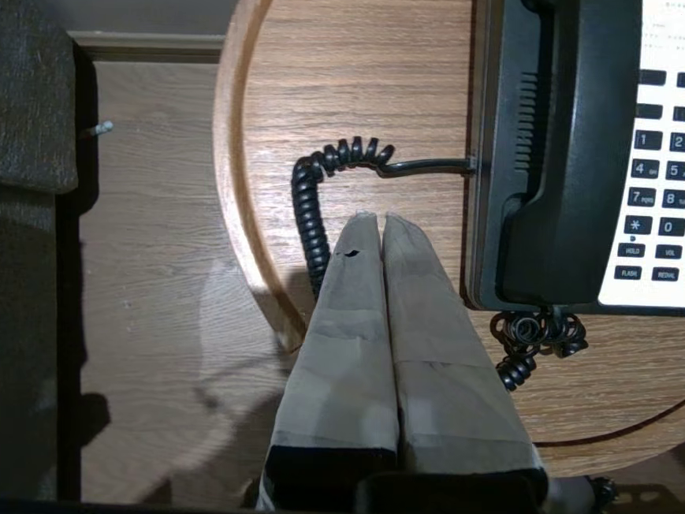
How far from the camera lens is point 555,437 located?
1.002 ft

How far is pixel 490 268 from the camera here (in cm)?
27.2

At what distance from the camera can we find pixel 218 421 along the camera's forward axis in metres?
0.869

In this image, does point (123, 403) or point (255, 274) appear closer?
point (255, 274)

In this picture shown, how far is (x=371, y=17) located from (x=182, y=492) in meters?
0.835

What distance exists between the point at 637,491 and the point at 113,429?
3.144 ft

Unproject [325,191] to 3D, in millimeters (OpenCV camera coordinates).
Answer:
(-11, -38, 296)

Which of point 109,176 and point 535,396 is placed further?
point 109,176

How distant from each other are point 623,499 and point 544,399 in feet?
2.754

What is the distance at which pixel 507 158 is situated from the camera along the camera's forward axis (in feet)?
0.857

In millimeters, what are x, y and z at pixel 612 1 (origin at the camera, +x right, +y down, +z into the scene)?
(118, -112, 223)

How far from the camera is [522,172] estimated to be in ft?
0.861

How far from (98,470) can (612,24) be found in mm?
939

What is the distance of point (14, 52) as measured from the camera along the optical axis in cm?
56.5

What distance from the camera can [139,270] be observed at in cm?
86.1

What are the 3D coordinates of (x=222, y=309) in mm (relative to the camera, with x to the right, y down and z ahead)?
(-209, 91, 875)

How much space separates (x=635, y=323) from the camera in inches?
12.28

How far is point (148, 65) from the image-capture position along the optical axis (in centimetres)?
87.6

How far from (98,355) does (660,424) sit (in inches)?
32.09

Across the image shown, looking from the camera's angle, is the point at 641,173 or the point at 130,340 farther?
the point at 130,340

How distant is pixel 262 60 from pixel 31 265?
0.537m

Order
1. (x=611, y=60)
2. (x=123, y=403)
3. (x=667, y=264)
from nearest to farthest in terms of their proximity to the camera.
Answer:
(x=611, y=60)
(x=667, y=264)
(x=123, y=403)

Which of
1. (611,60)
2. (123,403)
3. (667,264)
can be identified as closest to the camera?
(611,60)
